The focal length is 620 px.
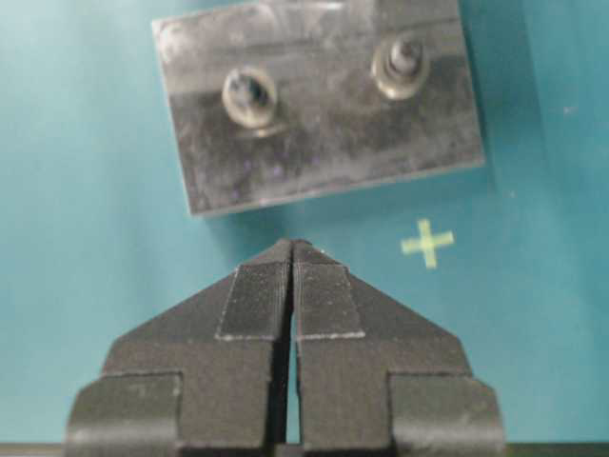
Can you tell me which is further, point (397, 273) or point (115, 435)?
point (397, 273)

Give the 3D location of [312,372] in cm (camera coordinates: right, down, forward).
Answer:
(0.2, 2.0, 9.1)

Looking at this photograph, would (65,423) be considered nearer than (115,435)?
No

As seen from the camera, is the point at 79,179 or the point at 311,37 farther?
the point at 79,179

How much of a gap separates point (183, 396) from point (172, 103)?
24.9 centimetres

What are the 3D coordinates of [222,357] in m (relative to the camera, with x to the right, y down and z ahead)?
(-0.011, 0.016, 0.085)

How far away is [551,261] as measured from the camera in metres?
0.323

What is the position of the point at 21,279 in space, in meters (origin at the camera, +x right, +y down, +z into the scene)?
(-0.155, 0.023, 0.342)

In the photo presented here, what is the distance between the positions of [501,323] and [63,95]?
0.265 m

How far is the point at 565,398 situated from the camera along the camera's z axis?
0.326 m

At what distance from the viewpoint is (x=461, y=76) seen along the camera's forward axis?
11.74 inches

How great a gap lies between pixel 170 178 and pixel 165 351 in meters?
0.258

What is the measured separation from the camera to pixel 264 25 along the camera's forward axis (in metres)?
0.303

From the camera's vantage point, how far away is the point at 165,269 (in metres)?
0.337

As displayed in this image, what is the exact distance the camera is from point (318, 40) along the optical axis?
0.990ft

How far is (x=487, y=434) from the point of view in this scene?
7.8cm

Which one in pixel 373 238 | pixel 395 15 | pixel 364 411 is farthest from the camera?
pixel 373 238

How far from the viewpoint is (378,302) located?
10.7cm

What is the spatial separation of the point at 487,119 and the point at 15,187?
0.843ft

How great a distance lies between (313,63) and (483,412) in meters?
0.249

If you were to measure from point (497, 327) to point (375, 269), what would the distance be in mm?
71

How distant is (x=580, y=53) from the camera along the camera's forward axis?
31.7 centimetres

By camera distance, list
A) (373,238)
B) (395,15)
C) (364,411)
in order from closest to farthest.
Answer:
(364,411) < (395,15) < (373,238)
